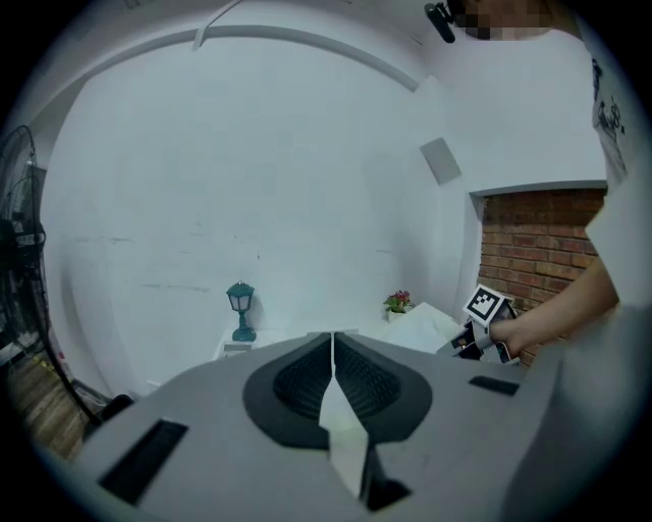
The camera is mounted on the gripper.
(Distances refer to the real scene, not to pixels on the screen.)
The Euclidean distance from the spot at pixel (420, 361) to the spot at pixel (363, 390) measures 3.7cm.
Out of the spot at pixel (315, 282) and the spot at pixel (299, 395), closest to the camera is the spot at pixel (299, 395).
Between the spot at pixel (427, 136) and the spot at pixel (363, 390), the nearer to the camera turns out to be the spot at pixel (363, 390).
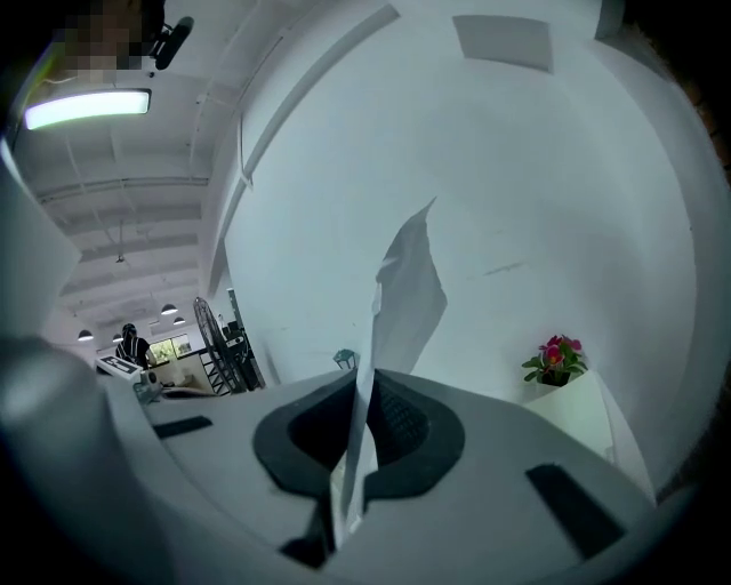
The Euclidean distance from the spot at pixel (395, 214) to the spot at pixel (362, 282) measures 23.1cm.
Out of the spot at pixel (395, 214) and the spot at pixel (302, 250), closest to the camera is the spot at pixel (395, 214).
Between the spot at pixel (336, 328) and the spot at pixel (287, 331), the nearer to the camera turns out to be the spot at pixel (336, 328).
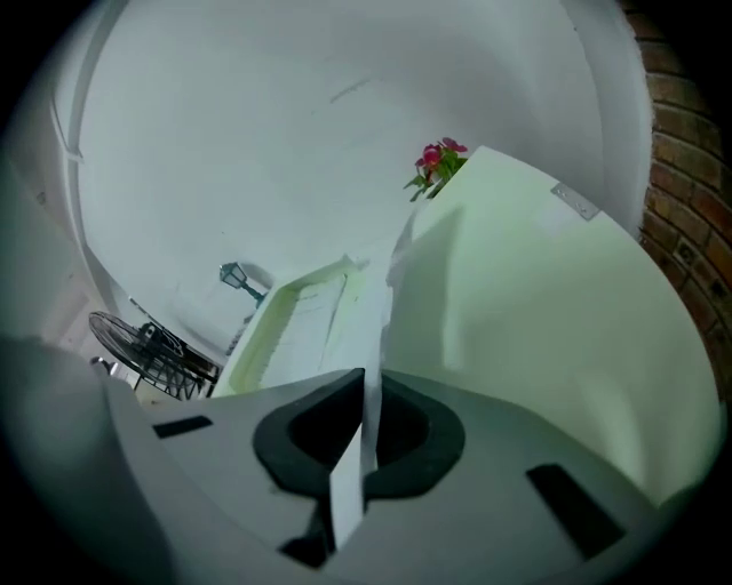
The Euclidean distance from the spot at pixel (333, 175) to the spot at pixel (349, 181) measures 3.5cm.
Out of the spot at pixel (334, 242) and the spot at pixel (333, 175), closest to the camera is the spot at pixel (333, 175).
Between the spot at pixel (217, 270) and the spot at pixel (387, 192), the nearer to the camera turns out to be the spot at pixel (387, 192).
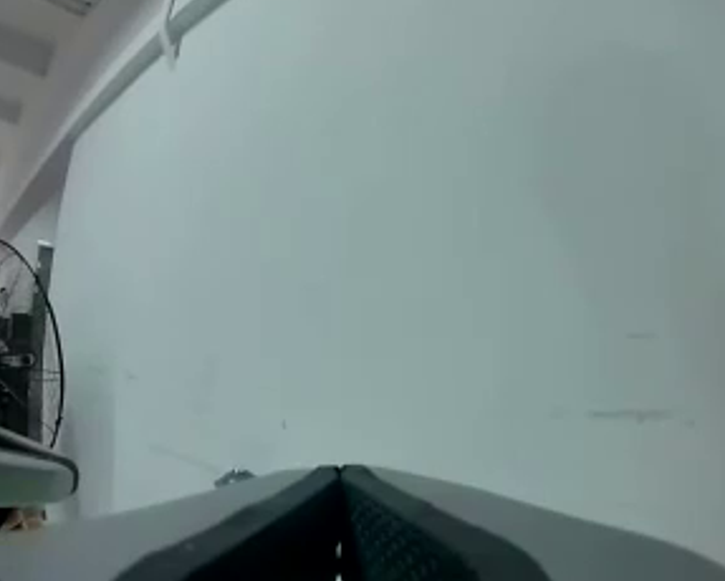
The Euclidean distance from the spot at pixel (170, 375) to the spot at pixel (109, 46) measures 164.4cm.
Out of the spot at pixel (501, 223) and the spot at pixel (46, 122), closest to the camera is the spot at pixel (501, 223).
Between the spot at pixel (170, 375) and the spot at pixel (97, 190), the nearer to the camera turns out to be the spot at pixel (170, 375).
